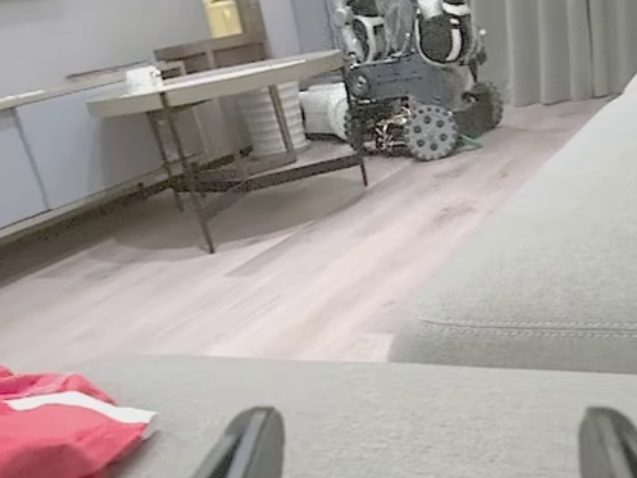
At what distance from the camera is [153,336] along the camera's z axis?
171.5 cm

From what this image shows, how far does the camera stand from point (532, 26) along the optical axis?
11.854 ft

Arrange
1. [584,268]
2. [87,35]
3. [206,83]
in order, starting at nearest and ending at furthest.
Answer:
[584,268] < [206,83] < [87,35]

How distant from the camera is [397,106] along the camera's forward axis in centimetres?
320.2

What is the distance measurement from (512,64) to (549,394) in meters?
3.53

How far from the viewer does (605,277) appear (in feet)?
1.89

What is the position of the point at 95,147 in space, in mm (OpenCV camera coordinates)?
(-717, -285, 2672)

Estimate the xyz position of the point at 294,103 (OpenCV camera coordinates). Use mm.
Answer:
(-100, -619, 3734)

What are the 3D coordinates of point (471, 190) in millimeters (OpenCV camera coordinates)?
(476, -151, 2367)

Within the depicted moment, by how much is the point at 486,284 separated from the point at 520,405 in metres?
0.26

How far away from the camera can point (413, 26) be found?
3034 millimetres

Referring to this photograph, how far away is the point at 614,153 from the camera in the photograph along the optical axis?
2.934 feet

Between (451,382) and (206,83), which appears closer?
(451,382)

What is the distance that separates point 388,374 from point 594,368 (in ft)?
0.60

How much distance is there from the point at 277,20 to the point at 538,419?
12.833ft

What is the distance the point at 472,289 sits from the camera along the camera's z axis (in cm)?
63.2

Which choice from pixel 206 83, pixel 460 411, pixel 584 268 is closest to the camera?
pixel 460 411

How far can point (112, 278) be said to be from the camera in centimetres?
225.0

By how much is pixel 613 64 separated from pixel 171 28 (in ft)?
6.39

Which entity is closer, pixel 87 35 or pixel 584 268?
pixel 584 268

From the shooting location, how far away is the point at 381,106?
10.542ft

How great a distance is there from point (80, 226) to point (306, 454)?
2796 mm
